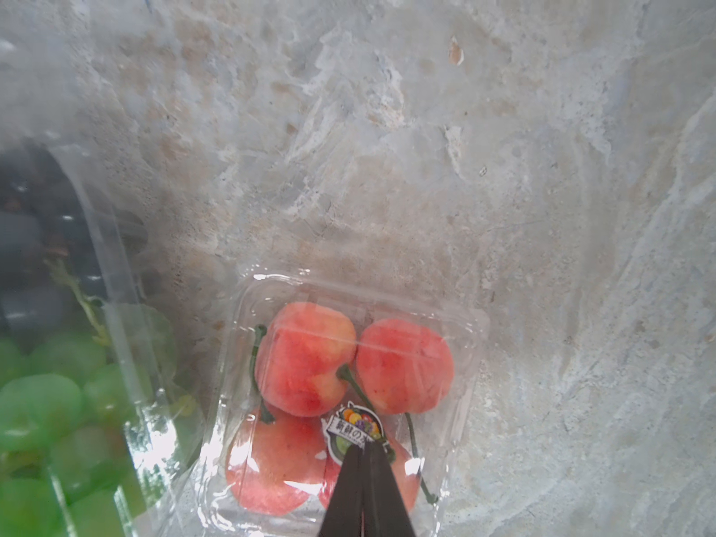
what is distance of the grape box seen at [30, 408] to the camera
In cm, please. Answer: 8.2
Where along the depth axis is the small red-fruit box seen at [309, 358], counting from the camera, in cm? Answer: 11.5
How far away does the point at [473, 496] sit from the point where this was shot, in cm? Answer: 15.8
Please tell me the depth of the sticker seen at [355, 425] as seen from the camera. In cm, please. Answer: 11.2
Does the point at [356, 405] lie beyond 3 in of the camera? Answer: yes
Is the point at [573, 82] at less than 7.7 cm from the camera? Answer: no
